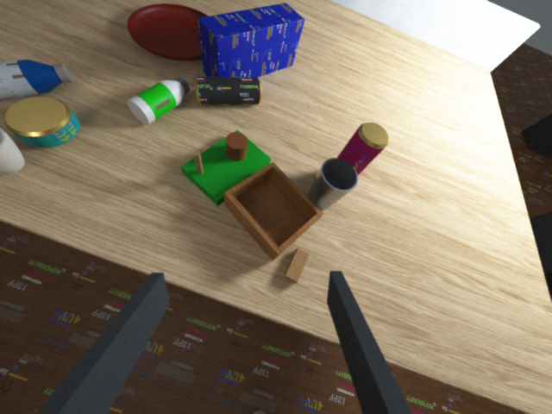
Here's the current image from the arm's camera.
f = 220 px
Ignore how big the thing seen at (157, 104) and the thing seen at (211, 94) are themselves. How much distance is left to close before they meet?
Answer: 0.012m.
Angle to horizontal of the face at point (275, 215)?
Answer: 0°.
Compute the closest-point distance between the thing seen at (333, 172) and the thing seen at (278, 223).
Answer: 0.019m.
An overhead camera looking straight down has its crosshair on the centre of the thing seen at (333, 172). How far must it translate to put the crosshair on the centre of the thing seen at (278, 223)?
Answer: 0.107m.
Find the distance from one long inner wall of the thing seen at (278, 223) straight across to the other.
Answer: 0.090m.
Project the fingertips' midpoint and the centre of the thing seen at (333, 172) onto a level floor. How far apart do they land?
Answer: 0.245m.
